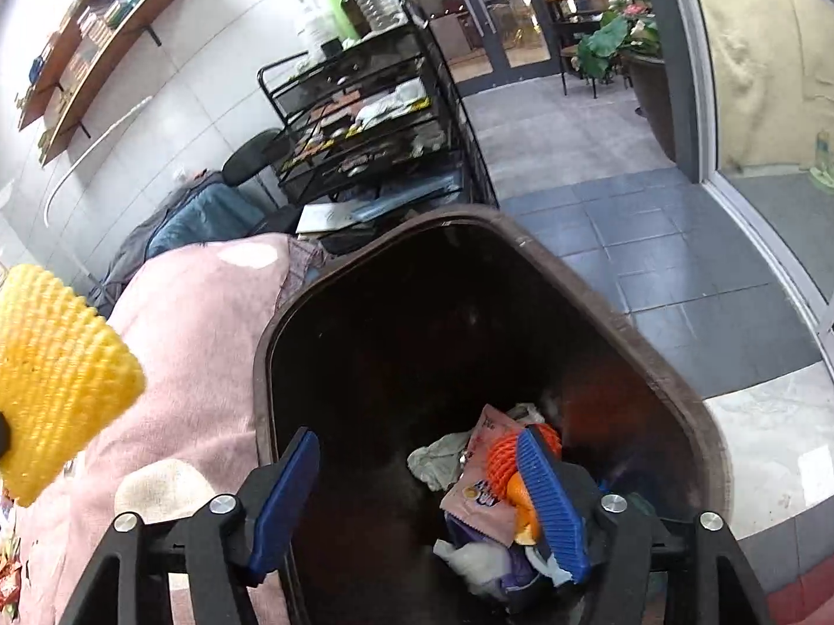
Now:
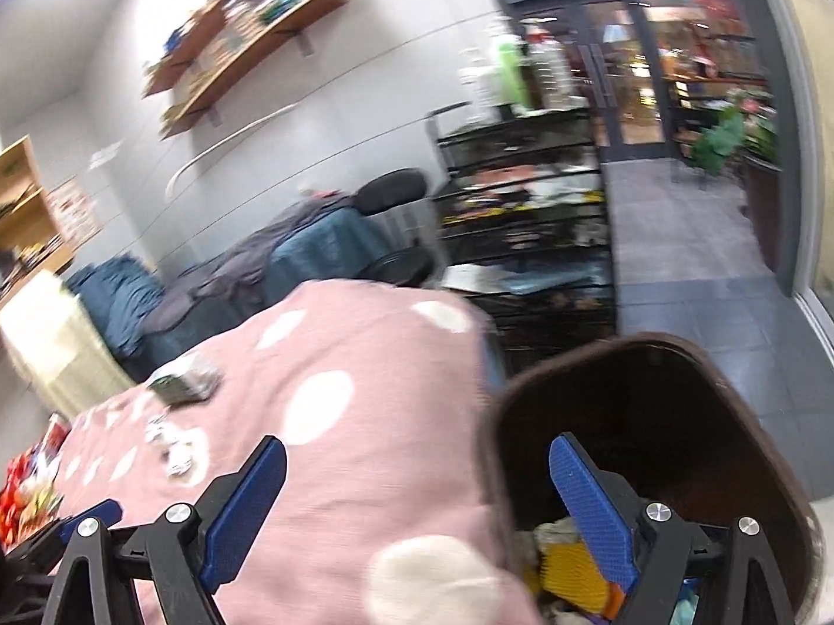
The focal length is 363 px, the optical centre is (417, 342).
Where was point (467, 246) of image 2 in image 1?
[311, 186]
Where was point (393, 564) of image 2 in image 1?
[129, 490]
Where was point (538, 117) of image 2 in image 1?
[362, 43]
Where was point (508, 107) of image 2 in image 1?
[337, 44]
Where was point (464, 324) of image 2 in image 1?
[272, 258]
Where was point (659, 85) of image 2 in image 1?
[541, 6]
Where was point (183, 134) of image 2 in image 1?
[61, 156]
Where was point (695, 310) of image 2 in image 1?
[593, 209]
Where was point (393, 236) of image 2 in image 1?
[269, 200]
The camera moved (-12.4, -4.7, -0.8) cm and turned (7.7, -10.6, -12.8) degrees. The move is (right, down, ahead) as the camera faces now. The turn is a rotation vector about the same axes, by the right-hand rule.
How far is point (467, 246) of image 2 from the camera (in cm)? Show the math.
In image 1: (311, 186)
Lens distortion: too large to triangulate
Estimated depth ~ 68.3 cm
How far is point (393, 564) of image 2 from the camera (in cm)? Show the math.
In image 1: (129, 490)
Lens distortion: too large to triangulate
Estimated depth ~ 15.5 cm
